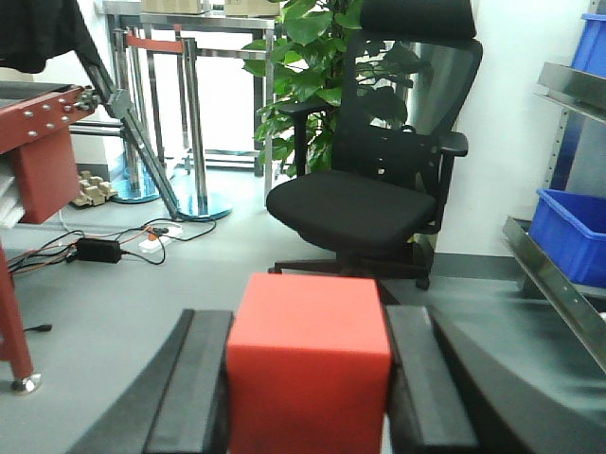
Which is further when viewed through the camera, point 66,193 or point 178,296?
point 178,296

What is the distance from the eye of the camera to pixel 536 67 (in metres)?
1.584

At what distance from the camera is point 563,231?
137.6 cm

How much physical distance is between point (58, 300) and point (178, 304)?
44.2cm

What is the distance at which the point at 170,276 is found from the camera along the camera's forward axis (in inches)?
74.31

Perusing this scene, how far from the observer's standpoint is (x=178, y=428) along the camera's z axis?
0.226 feet

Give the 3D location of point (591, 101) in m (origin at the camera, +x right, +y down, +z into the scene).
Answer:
(0.764, -0.286, 1.241)

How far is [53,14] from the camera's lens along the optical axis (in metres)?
1.174

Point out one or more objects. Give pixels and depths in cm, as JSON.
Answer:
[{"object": "blue bin", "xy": [573, 232], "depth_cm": 132.8}]

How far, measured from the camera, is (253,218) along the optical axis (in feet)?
7.890

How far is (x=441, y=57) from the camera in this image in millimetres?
1580

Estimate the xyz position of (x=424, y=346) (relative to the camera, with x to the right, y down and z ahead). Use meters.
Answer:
(0.023, 0.026, 0.087)

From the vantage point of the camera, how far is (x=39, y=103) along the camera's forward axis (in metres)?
1.296

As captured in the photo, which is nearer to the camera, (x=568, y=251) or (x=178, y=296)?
(x=568, y=251)

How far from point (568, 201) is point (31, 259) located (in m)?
2.054

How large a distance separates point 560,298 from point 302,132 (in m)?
0.966

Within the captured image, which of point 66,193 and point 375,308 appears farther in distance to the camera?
point 66,193

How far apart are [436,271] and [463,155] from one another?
811 millimetres
